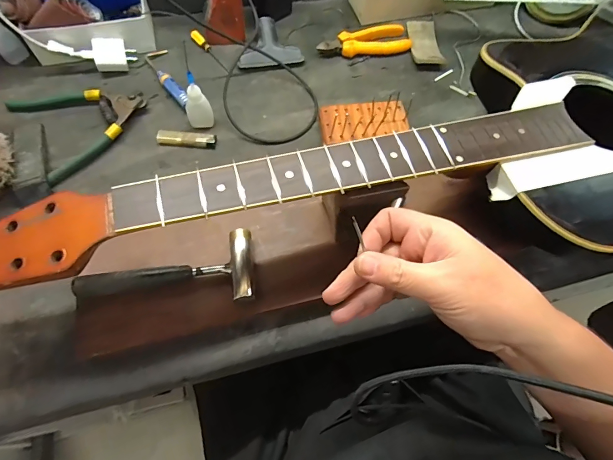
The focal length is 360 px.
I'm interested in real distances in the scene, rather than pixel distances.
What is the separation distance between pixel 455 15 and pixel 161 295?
704 mm

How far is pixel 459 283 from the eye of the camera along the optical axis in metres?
0.248

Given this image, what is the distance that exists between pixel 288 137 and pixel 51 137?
329mm

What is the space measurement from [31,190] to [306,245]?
0.345m

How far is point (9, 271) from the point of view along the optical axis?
29.1 centimetres

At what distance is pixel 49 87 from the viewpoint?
1.780ft

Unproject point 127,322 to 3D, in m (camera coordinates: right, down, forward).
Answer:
(-0.176, 0.091, 0.351)

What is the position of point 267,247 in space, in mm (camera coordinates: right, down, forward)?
(-44, 20, 406)

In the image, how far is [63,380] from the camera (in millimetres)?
356

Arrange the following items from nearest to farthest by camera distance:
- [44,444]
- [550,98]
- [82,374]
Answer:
1. [82,374]
2. [550,98]
3. [44,444]

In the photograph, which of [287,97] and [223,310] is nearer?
[223,310]

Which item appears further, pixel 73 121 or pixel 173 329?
pixel 73 121

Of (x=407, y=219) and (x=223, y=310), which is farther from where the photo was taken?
(x=223, y=310)

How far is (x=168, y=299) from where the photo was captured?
362 mm

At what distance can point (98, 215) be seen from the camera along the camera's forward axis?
0.298 meters

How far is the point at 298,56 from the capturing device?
57.5 cm

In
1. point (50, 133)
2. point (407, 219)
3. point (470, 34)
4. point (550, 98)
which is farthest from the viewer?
point (470, 34)

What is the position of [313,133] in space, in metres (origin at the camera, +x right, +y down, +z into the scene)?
(0.010, -0.140, 0.518)

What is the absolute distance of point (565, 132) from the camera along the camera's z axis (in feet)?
1.232

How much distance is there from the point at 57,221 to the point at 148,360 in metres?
0.164

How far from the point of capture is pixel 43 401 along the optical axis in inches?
13.84

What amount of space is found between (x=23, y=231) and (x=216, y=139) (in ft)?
0.861

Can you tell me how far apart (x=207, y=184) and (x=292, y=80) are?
329mm
